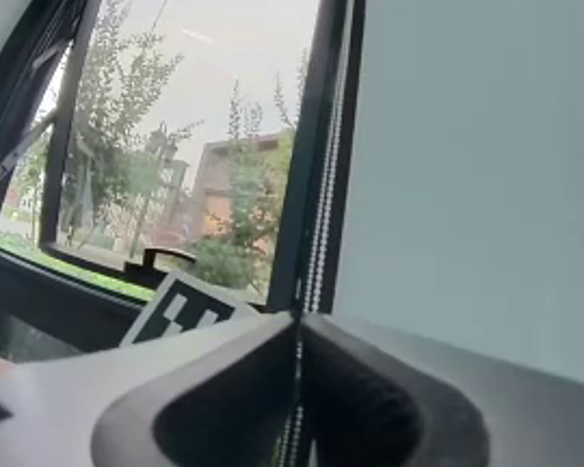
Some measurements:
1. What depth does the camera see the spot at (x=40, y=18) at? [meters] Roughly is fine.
approx. 0.54 meters
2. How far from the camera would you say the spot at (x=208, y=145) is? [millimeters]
approx. 640 millimeters
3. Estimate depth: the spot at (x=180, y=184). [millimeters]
approx. 655 millimeters
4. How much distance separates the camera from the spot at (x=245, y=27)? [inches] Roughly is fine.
approx. 24 inches
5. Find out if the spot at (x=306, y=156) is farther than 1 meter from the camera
no
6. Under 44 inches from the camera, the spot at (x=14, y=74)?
yes
